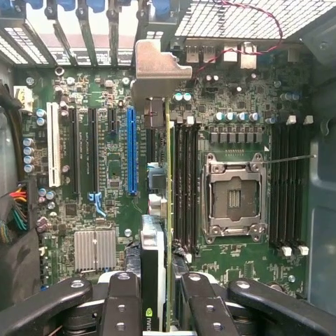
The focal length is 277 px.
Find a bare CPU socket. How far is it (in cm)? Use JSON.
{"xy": [233, 197], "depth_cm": 31.2}
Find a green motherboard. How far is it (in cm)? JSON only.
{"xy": [106, 175], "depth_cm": 30.1}
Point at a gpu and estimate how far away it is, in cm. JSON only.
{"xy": [154, 258], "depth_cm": 12.7}
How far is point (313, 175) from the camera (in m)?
0.316
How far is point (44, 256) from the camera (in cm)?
30.0
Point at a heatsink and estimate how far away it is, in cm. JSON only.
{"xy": [95, 250], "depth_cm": 30.1}
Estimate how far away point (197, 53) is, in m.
0.284
